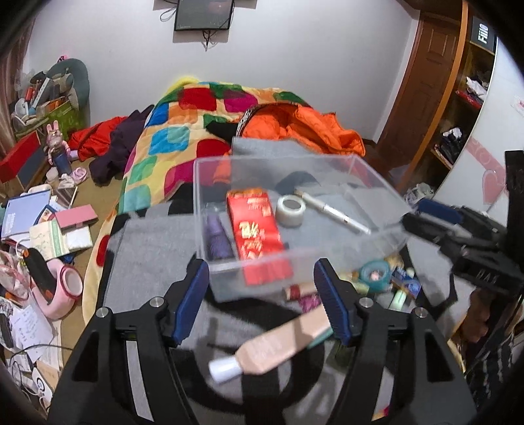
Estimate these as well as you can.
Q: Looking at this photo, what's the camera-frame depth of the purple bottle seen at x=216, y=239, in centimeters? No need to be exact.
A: 21
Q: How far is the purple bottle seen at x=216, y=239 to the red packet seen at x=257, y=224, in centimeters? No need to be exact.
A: 6
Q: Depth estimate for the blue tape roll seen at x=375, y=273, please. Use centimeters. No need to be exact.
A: 20
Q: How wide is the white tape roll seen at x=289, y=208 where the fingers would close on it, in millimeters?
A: 37
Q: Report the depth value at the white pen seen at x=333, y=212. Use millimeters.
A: 286
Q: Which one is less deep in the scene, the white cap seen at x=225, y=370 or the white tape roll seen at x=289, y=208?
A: white cap
